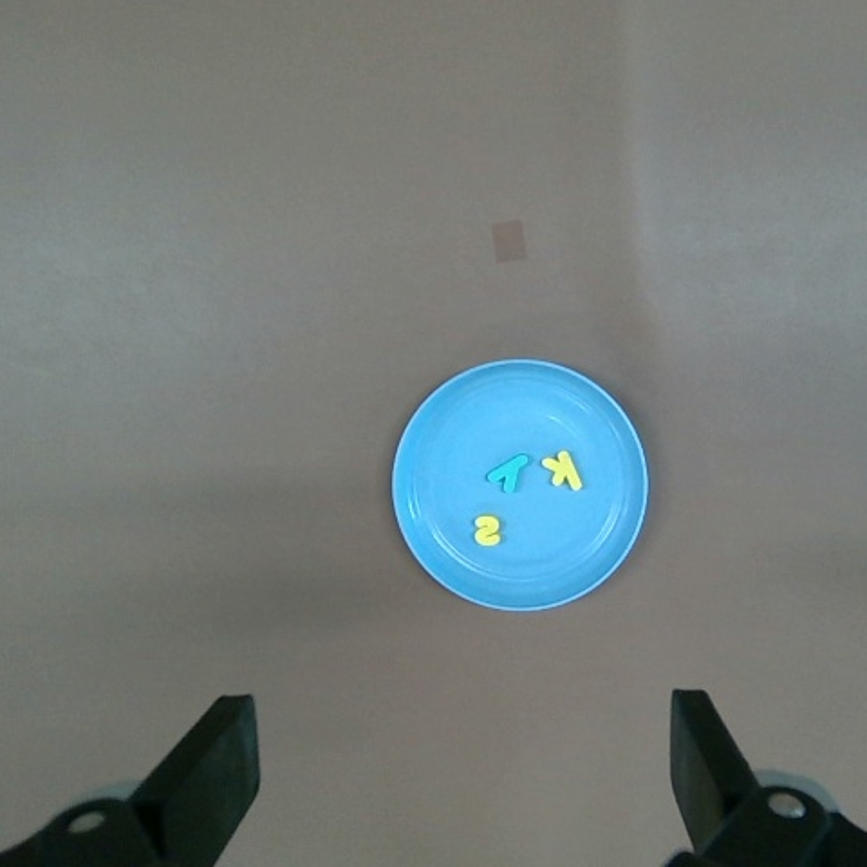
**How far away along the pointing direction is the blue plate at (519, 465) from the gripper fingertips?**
0.39 meters.

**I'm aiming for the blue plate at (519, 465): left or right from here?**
Right.

